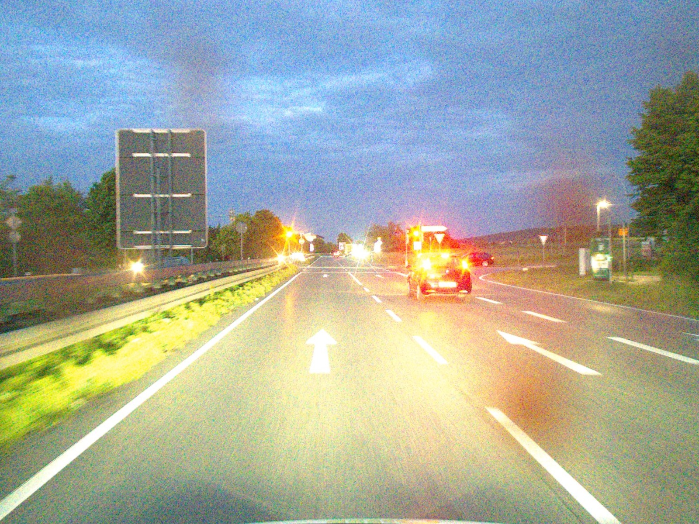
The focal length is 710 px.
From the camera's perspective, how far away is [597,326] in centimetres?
1473

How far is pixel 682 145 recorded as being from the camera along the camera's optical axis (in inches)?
1800

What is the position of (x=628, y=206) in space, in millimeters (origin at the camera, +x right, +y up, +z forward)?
(19705, 3750, 49865)

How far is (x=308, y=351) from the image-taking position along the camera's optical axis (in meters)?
10.8

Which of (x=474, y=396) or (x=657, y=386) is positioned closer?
(x=474, y=396)

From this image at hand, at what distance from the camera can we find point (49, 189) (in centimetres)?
4973

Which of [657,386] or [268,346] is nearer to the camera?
[657,386]

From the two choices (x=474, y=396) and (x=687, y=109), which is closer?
(x=474, y=396)

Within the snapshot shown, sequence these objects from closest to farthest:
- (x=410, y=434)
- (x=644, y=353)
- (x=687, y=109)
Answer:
1. (x=410, y=434)
2. (x=644, y=353)
3. (x=687, y=109)

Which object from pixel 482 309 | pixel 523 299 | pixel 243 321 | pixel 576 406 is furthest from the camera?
pixel 523 299

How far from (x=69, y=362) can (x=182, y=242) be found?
13737mm

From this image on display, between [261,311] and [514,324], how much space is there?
20.5ft

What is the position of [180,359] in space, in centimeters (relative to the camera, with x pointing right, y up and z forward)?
(-236, -130, 984)

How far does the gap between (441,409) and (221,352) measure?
15.1 feet

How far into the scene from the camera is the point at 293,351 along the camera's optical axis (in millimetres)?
10861

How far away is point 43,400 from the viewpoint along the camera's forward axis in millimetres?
5975

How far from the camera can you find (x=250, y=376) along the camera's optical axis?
8573 mm

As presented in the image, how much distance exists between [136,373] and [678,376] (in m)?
6.63

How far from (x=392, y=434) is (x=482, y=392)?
2.10m

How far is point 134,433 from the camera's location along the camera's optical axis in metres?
5.96

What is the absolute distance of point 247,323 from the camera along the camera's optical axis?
14825 mm

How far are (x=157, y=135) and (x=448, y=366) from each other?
44.9 feet

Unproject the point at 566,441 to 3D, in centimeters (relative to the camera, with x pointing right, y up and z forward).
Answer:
(177, -140, 577)
